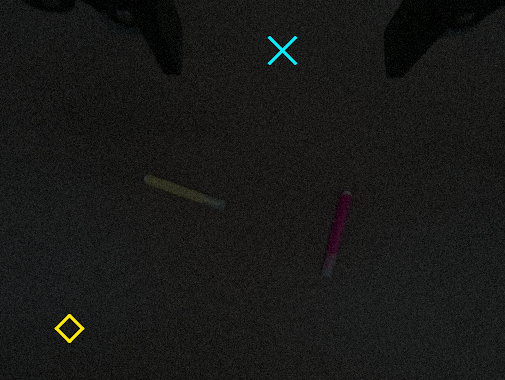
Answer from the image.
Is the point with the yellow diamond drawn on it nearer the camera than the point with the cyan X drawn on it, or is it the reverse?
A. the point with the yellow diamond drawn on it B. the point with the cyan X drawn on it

A

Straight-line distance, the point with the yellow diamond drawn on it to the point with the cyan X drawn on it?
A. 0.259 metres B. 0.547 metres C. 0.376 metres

B

